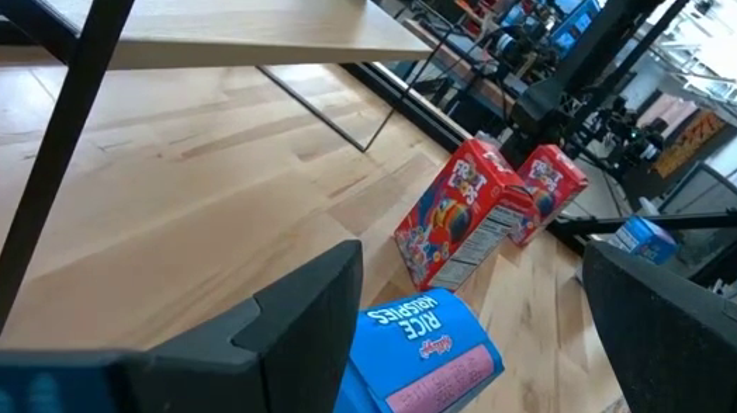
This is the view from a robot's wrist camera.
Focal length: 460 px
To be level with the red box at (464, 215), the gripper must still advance 25 centimeters.
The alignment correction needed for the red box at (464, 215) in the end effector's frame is 1 centimeter to the right and 10 centimeters down.
